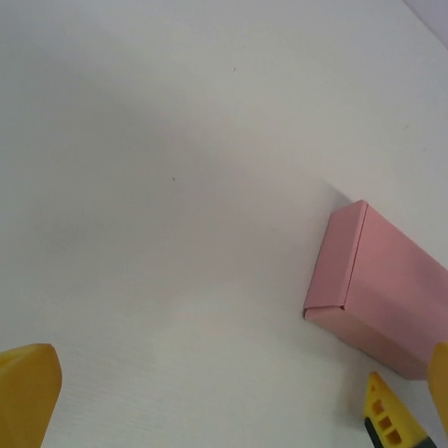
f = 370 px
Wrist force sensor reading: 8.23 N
<question>how far ahead along the gripper direction is the box at x=385, y=294
(Unit: inches) Number only.</question>
<answer>6.4</answer>
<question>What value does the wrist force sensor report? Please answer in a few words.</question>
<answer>8.23 N</answer>
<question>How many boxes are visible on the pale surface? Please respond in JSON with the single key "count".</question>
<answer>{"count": 1}</answer>
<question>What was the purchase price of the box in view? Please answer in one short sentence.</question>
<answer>The price of the box cannot be determined from the photo.</answer>
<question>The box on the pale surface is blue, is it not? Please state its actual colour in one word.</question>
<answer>Pink</answer>
